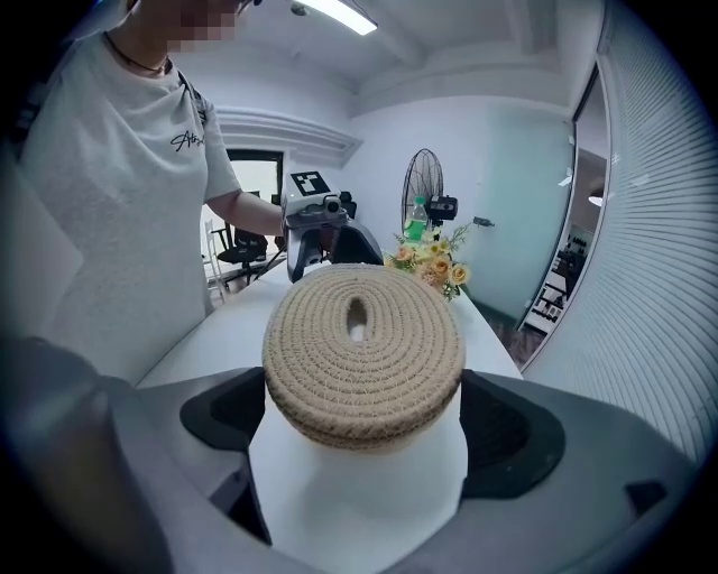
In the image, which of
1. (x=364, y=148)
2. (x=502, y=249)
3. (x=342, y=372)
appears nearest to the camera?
(x=342, y=372)

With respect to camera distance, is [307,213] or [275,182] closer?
[307,213]

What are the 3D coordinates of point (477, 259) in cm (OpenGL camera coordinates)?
(132.6, 32.4, -169.9)

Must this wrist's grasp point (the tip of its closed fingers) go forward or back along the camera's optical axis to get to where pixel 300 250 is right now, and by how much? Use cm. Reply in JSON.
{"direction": "forward", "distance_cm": 10.2}

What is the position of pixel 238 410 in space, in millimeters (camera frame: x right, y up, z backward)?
(-61, -62, -63)

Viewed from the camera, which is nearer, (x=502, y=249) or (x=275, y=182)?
(x=502, y=249)

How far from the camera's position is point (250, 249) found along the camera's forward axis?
1926mm

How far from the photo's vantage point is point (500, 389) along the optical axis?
0.193 feet

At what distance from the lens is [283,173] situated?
87.85 inches

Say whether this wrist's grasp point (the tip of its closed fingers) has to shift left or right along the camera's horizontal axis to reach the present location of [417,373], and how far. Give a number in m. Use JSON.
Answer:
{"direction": "right", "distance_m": 0.040}

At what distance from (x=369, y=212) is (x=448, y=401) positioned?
2850 mm

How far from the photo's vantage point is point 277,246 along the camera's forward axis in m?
2.254

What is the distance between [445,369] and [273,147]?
308.5 centimetres

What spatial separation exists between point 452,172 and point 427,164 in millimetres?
977

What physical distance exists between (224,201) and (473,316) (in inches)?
26.04

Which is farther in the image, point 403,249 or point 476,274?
point 476,274

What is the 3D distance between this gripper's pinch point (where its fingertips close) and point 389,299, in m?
0.054

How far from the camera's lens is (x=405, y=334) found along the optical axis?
0.340 ft

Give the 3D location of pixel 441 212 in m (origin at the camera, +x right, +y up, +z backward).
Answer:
(0.539, 0.506, -1.018)

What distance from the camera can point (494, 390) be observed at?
60 mm

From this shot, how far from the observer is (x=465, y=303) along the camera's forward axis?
0.409 meters

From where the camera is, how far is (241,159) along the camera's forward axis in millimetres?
1771

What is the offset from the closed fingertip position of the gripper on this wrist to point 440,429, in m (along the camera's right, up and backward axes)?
(0.099, -0.111, -0.045)

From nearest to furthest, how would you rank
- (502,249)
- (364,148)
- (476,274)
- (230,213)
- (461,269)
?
(461,269), (230,213), (502,249), (476,274), (364,148)

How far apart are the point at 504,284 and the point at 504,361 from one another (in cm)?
187.8

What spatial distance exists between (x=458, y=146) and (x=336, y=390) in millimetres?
2361

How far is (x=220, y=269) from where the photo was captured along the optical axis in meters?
1.869
